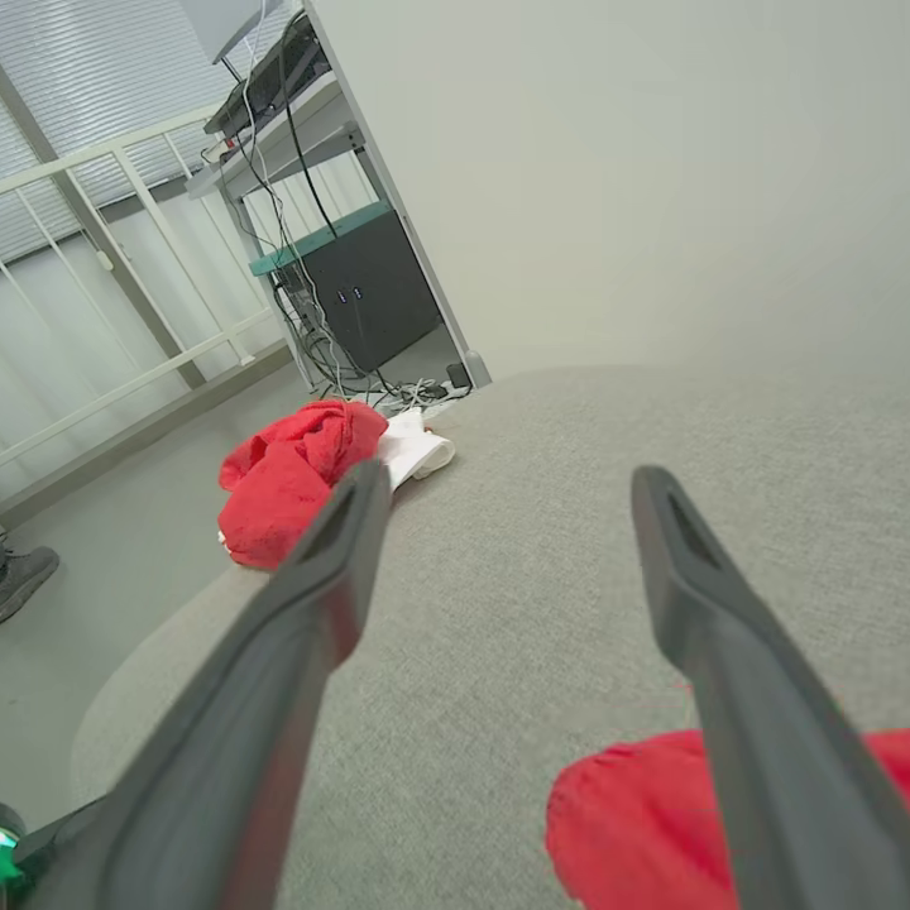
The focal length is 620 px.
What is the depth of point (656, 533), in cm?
9.4
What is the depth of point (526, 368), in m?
1.072
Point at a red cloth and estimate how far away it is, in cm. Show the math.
Location: (282, 472)
Endpoints: (225, 542), (345, 402)
Size in the image = √((345 − 225)² + (542 − 402)²) = 184 px
Actual size ≈ 12.3 cm
Distance from the camera = focal length × actual size ÷ size in the image = 620 × 12.3 ÷ 184 = 41.4 cm
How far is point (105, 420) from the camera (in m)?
2.696
